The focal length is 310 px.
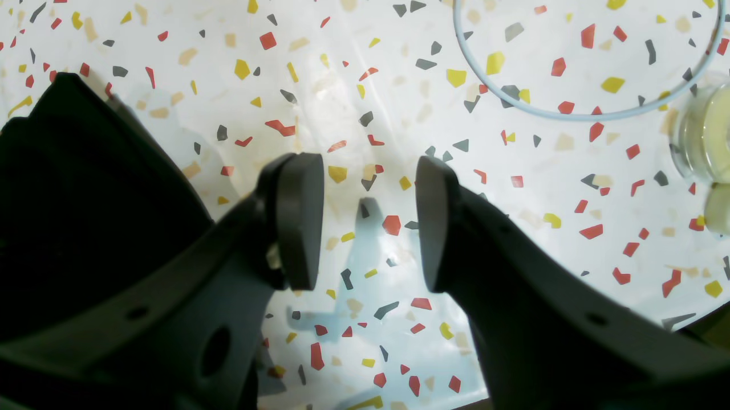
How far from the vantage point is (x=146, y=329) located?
51 mm

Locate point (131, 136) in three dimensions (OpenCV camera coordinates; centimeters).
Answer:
(-15.2, -4.5, 20.2)

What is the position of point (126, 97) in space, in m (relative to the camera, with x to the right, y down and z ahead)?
(-0.165, -0.074, 0.214)

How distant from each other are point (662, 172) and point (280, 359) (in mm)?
287

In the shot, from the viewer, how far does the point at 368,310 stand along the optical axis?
220 mm

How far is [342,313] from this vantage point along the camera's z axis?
221 millimetres

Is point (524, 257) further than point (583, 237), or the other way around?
point (583, 237)

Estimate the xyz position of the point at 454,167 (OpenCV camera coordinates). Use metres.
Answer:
(0.058, -0.025, 0.205)

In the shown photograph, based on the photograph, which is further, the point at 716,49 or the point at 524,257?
the point at 716,49

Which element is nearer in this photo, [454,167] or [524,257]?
[524,257]

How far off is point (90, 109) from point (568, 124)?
0.986ft

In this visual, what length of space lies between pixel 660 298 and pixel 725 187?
80 mm

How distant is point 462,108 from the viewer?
201mm

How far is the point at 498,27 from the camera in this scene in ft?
0.636

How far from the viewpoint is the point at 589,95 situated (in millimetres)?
195

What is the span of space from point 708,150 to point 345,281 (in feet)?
0.770

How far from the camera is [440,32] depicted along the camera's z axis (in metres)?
0.196

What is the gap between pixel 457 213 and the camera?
0.086 metres

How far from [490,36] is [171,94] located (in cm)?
21.3

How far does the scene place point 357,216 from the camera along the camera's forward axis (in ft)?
0.698

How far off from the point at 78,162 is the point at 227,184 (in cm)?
8.6
